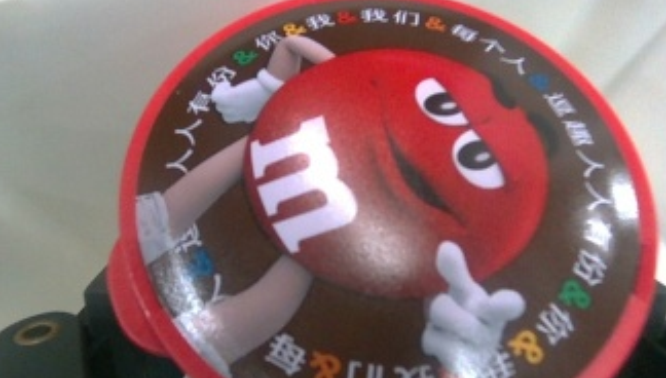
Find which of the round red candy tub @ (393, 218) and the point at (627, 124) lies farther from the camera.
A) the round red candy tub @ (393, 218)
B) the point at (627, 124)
B) the point at (627, 124)
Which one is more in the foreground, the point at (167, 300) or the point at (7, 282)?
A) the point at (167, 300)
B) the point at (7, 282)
A) the point at (167, 300)
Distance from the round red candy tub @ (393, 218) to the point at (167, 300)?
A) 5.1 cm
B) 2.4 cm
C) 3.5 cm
B) 2.4 cm
